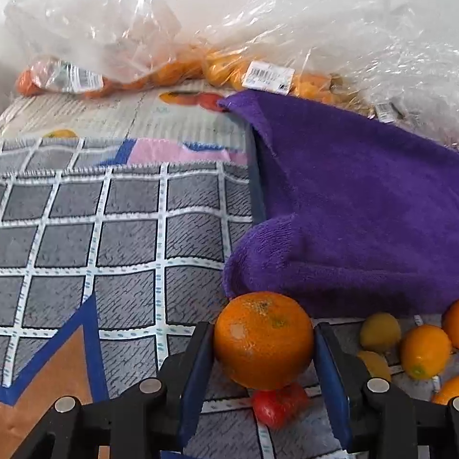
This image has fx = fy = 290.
Moving the larger orange @ (264, 332) toward the purple towel @ (380, 218): is that a move to the left or to the right in this view?
right
Does moving the larger orange @ (264, 332) to where the purple towel @ (380, 218) is mean moving it farther from the camera or closer to the camera?
farther
Does the larger orange @ (264, 332) measure over 2 in across? Yes or no?
no
